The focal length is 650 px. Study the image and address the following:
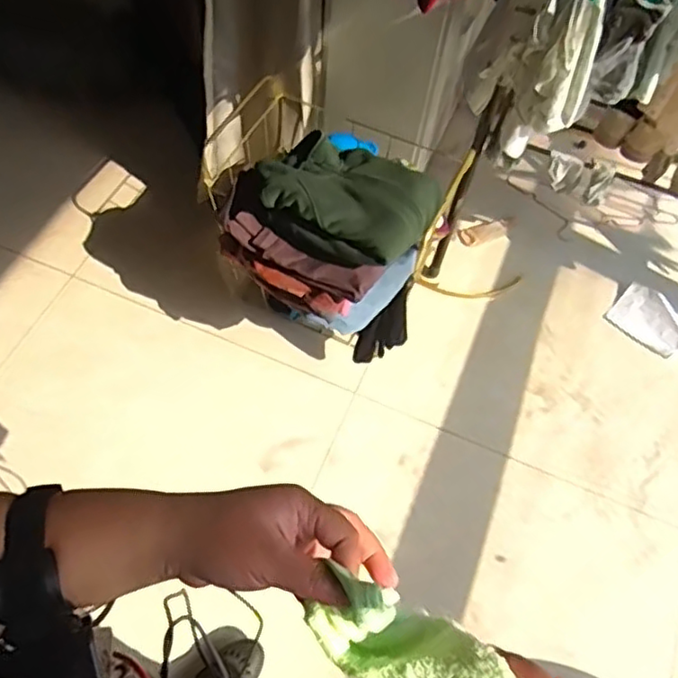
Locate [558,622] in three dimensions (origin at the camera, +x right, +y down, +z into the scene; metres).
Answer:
(0.450, 0.581, 1.359)

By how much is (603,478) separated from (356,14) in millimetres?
1195

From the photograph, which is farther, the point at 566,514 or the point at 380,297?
the point at 566,514

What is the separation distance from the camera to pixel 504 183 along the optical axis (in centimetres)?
189.9

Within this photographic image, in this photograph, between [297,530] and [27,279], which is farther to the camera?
[27,279]

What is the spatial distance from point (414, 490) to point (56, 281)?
1.026 meters

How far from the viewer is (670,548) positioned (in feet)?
4.702

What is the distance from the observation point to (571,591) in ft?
4.554

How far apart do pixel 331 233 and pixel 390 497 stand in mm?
633

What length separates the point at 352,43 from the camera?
1497mm

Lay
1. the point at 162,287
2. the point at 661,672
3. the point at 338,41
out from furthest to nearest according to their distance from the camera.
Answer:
the point at 162,287 > the point at 338,41 > the point at 661,672

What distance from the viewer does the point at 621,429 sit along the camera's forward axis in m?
1.562

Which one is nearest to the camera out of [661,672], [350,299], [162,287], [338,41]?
[350,299]

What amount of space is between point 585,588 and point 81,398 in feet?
3.953

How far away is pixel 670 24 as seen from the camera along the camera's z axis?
102.5cm

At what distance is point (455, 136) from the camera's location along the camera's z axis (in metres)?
2.029

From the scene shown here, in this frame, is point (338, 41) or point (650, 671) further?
point (338, 41)

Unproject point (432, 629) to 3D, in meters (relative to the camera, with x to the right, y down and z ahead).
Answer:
(0.059, 0.182, 0.414)

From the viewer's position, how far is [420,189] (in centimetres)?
112.9

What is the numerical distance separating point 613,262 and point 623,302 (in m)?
0.140

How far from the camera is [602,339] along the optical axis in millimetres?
1685

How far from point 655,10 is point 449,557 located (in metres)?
1.057

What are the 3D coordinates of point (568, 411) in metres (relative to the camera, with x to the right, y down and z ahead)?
(0.547, 0.172, 1.569)
